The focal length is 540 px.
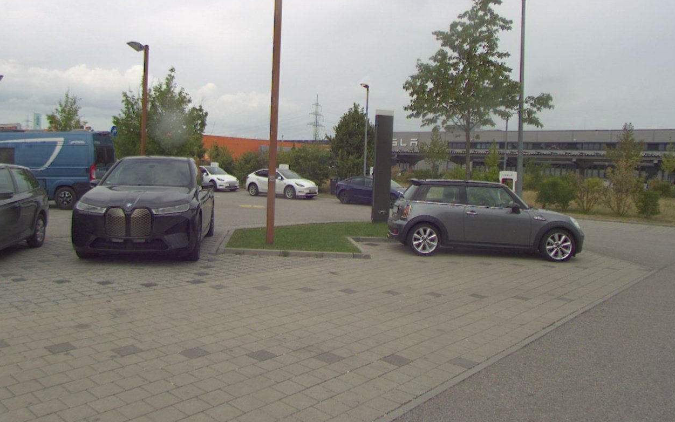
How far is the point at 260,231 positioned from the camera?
1176 cm

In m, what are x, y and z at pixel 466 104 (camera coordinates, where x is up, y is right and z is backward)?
(2.38, 2.97, -12.73)

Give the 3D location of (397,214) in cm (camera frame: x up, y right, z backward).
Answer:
(-6, 117, -1096)

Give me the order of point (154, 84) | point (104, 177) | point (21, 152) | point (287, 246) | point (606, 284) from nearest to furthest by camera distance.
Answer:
point (606, 284), point (104, 177), point (287, 246), point (21, 152), point (154, 84)

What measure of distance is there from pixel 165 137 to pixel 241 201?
467cm

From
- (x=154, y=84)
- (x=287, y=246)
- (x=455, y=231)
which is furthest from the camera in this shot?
(x=154, y=84)

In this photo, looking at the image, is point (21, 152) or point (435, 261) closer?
point (435, 261)

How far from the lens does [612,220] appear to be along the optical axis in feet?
71.5

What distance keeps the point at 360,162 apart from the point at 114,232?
25297 millimetres

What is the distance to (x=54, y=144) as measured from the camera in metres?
16.3

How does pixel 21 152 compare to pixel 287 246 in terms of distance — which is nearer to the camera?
pixel 287 246

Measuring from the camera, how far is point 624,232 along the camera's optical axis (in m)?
17.1

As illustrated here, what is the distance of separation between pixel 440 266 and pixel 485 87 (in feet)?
21.6

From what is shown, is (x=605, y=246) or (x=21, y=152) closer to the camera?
(x=605, y=246)

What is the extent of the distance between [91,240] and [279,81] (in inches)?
170

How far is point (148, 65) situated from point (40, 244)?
1274 centimetres

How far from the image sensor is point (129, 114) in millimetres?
21169

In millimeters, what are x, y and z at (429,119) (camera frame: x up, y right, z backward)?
(2291, 2362, -14183)

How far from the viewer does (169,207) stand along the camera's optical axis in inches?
313

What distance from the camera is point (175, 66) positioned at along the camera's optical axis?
21.2m

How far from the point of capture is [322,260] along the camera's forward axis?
8.96 meters

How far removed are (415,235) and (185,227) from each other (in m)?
4.42

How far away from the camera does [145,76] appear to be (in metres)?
19.9
